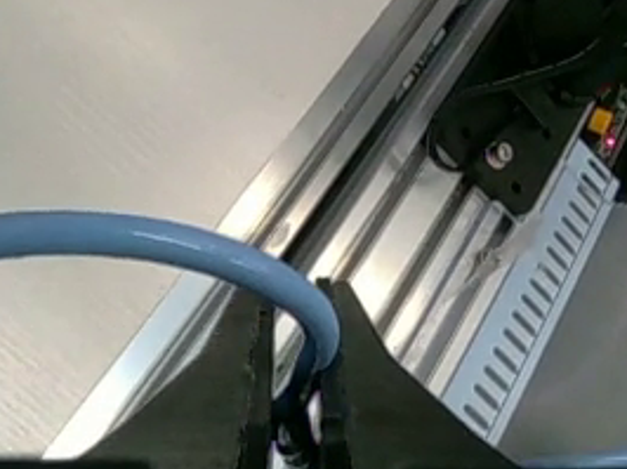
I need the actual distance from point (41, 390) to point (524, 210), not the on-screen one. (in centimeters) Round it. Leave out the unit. 25
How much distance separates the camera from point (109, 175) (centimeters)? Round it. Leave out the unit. 36
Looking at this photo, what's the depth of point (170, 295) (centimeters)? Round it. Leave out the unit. 37
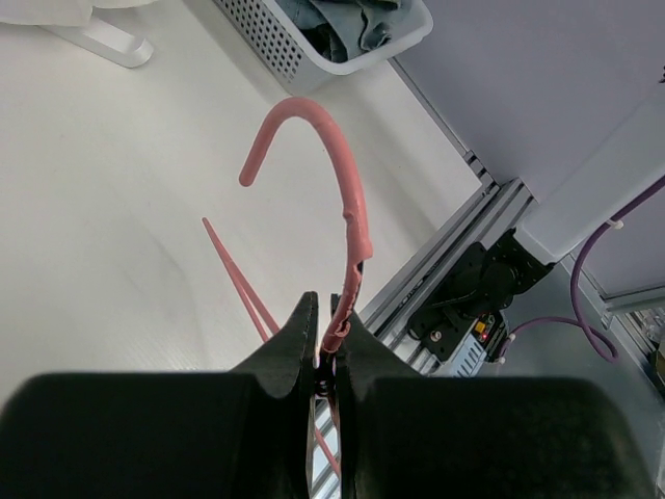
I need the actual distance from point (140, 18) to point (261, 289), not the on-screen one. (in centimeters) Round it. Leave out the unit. 35
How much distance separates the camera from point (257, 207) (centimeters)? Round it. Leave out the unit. 46
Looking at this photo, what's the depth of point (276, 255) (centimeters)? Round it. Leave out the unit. 45
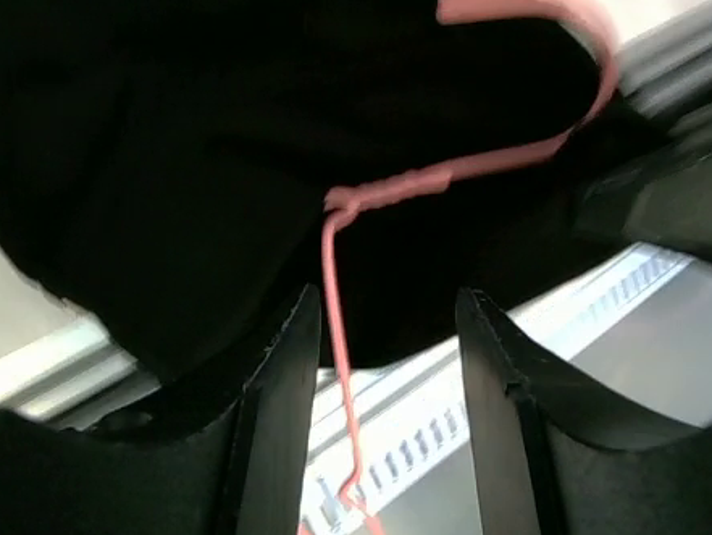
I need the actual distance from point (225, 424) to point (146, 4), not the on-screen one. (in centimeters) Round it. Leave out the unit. 22
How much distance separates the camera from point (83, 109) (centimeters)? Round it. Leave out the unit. 24
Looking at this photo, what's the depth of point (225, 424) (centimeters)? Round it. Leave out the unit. 8
